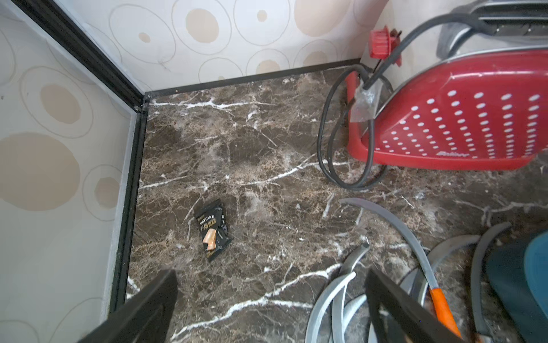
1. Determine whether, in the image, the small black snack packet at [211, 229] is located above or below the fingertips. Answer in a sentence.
The small black snack packet at [211, 229] appears above the fingertips in the image.
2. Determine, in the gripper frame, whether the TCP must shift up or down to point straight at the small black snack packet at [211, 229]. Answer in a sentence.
Go down.
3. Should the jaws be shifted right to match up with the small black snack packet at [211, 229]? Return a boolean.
false
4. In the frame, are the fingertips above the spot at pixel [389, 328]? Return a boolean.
True.
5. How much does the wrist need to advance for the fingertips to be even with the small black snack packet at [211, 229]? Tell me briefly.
The small black snack packet at [211, 229]: 17.2 centimetres.
